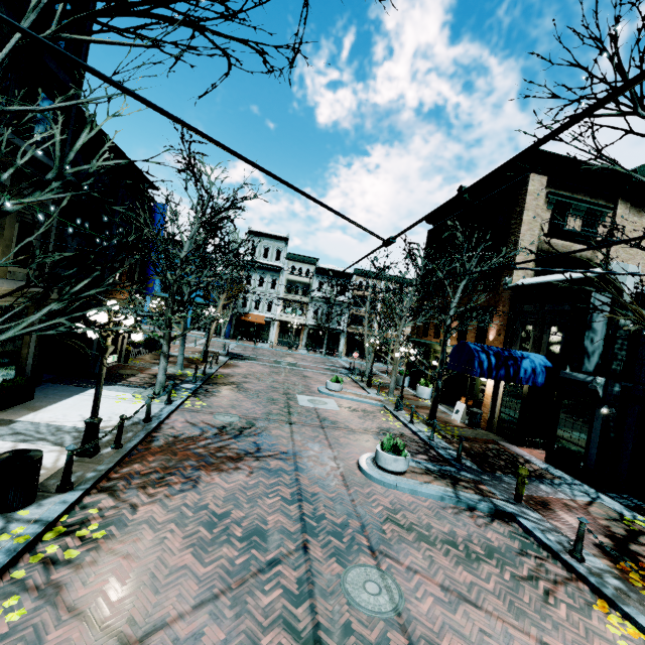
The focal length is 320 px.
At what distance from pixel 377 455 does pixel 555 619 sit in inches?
196

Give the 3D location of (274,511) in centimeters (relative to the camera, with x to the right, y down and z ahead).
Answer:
(-103, 406, 693)

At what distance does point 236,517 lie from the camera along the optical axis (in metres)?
6.52

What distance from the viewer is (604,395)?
11.0 meters

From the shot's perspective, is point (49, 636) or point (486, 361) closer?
point (49, 636)

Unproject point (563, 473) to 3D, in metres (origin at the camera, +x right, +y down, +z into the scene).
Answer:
(8.99, 5.61, 12.01)

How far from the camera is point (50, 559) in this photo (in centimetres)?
482

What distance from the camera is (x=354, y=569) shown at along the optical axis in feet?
18.5

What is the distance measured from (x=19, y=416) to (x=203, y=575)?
7868 mm

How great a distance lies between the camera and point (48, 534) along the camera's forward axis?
5270 millimetres

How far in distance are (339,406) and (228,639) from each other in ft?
41.9

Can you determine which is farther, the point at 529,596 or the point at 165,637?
the point at 529,596

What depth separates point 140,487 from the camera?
22.9 ft

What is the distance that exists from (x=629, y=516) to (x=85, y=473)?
14.3m

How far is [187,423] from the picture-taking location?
1098 cm

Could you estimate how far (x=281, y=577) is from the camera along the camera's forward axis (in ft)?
17.1

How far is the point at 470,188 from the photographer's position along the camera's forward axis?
6.04 feet

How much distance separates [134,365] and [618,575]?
19.8m

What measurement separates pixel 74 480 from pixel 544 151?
70.2 feet

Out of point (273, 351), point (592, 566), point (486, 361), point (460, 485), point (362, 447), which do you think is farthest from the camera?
point (273, 351)

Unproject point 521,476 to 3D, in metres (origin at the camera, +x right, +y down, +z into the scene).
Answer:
(5.54, 4.28, 8.98)

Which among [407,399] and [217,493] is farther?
[407,399]

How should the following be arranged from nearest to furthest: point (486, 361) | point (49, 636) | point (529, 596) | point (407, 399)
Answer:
1. point (49, 636)
2. point (529, 596)
3. point (486, 361)
4. point (407, 399)
